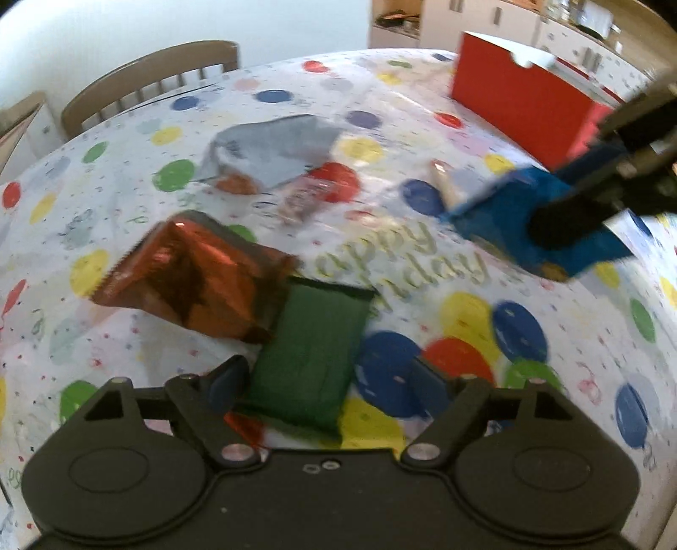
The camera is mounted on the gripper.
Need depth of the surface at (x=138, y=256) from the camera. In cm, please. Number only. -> 12.7
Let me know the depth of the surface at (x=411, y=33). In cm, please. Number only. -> 193.7
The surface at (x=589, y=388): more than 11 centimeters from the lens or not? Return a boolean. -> True
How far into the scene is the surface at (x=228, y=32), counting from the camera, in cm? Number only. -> 76.5
